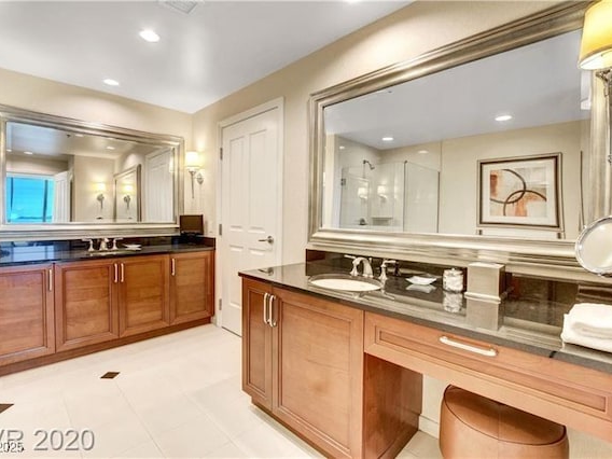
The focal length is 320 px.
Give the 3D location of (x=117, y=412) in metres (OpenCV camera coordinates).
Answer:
(-1.16, 1.13, 2.00)

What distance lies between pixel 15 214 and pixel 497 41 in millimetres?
3697

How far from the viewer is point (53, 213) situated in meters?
2.95

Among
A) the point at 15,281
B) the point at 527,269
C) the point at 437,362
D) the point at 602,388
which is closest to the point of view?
the point at 602,388

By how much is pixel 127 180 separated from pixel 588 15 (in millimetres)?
3685

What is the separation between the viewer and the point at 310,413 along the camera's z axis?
1631mm

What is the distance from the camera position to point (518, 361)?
988 mm

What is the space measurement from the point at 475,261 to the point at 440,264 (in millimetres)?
194

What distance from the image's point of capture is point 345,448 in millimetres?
1477

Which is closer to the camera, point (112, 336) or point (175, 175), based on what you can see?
point (112, 336)

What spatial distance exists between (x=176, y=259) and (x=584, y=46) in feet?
10.7

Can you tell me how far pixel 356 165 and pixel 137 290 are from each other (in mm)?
2323

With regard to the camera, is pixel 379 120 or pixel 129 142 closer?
pixel 379 120

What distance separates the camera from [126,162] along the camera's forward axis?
134 inches

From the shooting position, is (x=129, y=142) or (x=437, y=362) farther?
(x=129, y=142)

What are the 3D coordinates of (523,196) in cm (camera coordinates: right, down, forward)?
(102, -15, 149)

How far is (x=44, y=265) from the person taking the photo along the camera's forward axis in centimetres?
251

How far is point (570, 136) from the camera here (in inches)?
53.7

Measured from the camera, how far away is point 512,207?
152 centimetres

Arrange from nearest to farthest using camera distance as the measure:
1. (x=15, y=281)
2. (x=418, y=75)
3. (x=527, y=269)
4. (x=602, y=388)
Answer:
(x=602, y=388) < (x=527, y=269) < (x=418, y=75) < (x=15, y=281)

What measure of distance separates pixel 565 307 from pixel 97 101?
3960 mm

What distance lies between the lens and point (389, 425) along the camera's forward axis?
157cm

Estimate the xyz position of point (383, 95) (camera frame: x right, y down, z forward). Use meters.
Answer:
(0.49, -0.85, 2.02)
